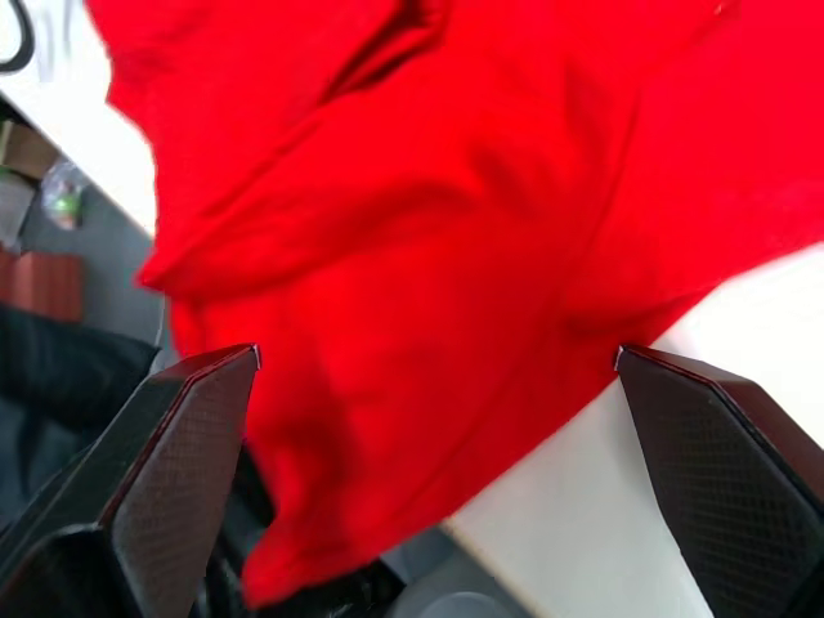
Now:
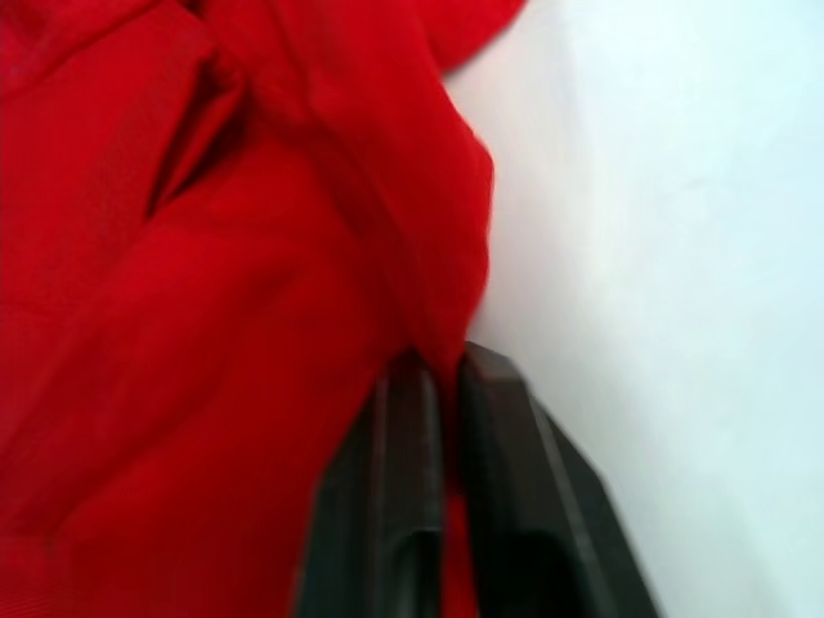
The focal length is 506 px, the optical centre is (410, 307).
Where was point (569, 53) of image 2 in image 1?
out of view
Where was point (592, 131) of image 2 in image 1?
out of view
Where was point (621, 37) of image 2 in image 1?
out of view
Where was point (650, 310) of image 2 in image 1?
out of view
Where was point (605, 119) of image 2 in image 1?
out of view
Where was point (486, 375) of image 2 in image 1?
on the gripper
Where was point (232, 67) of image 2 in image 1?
out of view
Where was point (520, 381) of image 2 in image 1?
on the gripper
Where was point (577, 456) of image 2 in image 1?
on the gripper
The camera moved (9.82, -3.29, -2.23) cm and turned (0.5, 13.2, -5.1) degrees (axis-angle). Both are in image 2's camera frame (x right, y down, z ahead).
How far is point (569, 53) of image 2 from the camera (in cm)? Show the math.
In image 1: out of view, so can't triangulate
Depth by eye ≈ 10.7 cm
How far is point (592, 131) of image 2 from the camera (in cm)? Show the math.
In image 1: out of view, so can't triangulate
Depth by eye ≈ 10.3 cm
